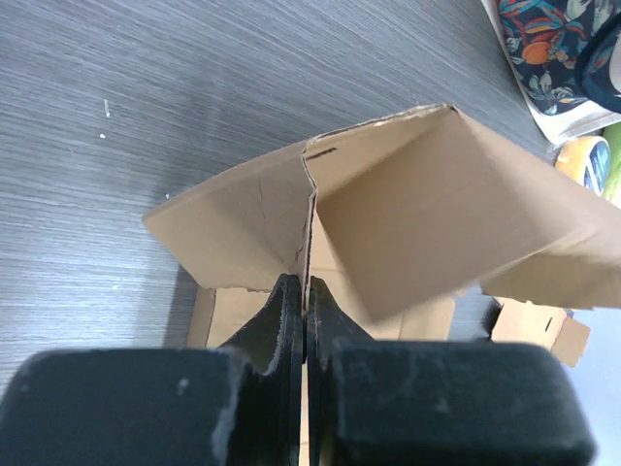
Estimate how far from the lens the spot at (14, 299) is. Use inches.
9.1 inches
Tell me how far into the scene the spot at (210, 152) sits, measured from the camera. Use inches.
11.1 inches
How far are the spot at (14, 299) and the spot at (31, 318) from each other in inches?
0.6 inches
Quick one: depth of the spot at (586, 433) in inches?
1.2 inches
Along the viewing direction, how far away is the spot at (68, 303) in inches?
9.7 inches
